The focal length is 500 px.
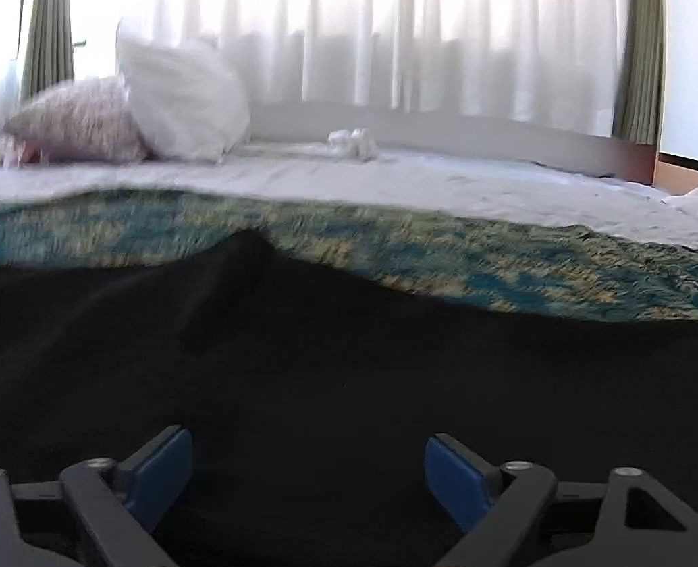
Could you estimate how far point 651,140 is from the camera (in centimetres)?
147.4

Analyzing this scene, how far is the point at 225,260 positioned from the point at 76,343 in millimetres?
100

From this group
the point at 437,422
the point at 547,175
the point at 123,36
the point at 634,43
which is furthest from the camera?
the point at 634,43

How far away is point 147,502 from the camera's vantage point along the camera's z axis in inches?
3.57

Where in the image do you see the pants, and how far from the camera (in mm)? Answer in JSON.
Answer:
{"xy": [349, 372], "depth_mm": 223}

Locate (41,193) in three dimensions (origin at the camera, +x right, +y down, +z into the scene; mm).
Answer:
(-488, -153, 694)

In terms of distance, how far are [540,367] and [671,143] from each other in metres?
1.57

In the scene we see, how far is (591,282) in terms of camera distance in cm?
41.7

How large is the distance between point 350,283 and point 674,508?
226 mm

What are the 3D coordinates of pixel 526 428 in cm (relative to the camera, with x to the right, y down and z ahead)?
(7.4, 5.8, 19.2)

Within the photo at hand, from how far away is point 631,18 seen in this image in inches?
56.92

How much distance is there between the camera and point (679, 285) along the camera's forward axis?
16.38 inches

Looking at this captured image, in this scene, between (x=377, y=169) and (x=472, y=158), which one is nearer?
(x=377, y=169)

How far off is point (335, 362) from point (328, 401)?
0.090ft

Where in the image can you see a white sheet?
(383, 183)

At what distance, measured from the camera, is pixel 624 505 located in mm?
71

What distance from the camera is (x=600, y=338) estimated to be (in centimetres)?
25.3

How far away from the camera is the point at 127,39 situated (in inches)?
37.97

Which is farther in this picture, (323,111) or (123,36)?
(323,111)
